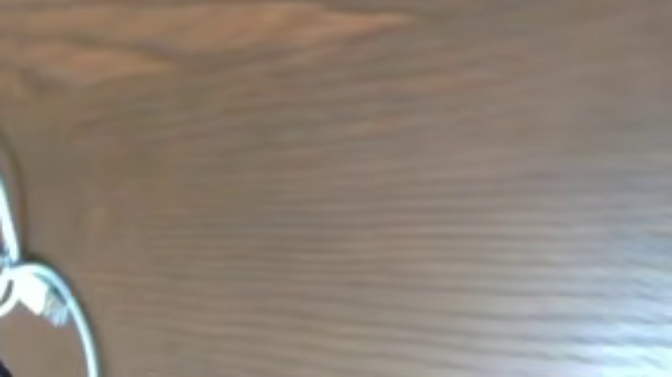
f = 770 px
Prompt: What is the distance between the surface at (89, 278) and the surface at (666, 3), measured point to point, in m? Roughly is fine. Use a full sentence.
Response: The straight-line distance between the surface at (89, 278) and the surface at (666, 3) is 0.25 metres.

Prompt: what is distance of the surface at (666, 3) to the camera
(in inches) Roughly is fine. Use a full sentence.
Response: From the viewpoint of this photo, the surface at (666, 3) is 7 inches away.

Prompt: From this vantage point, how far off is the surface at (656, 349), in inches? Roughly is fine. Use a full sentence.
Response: Seen from the camera, the surface at (656, 349) lies at a depth of 7 inches.

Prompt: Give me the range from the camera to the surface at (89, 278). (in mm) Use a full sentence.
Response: Looking through the camera, the surface at (89, 278) is about 329 millimetres away.

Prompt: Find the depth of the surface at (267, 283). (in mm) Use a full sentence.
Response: Measured from the camera, the surface at (267, 283) is 262 millimetres away.

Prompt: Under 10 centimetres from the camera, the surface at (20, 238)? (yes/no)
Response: no

